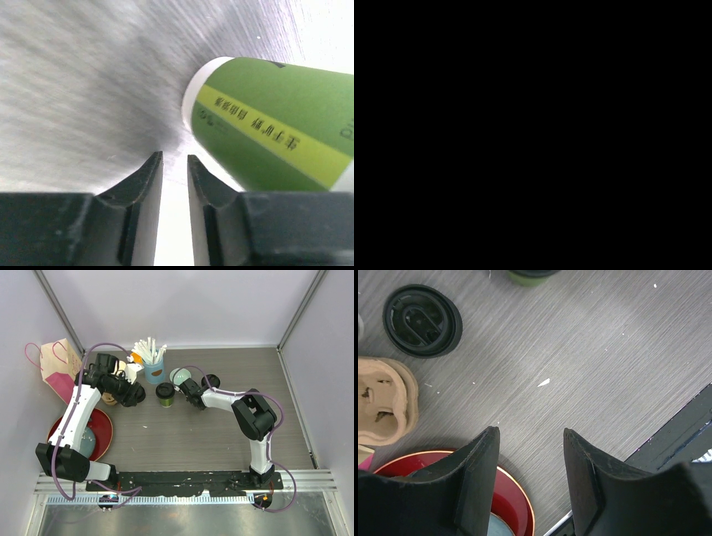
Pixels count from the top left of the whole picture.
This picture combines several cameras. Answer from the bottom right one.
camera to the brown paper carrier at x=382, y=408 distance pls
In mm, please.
294mm
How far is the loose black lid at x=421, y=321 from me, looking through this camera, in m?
0.262m
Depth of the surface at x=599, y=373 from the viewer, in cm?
34.4cm
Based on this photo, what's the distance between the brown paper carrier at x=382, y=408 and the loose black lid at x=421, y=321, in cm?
13.2cm
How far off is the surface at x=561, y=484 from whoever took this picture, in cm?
39.1cm
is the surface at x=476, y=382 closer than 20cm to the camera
nope
